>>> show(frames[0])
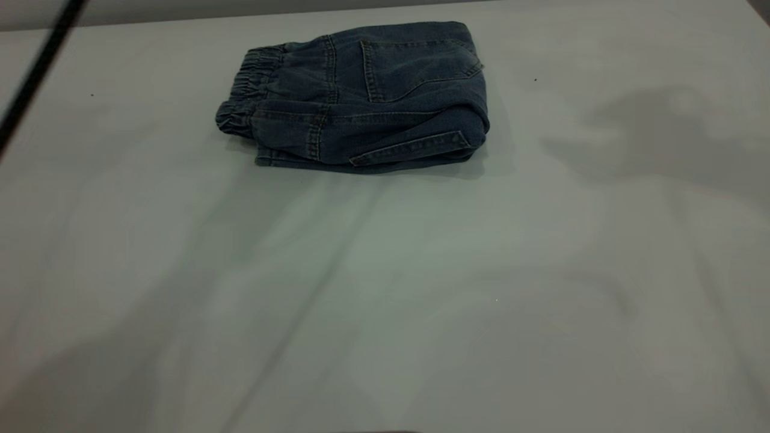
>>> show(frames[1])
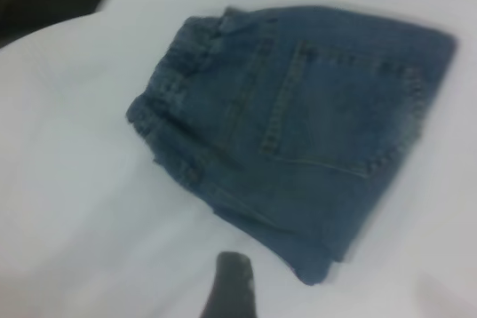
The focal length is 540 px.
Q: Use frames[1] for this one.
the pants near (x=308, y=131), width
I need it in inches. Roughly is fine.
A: roughly 11in
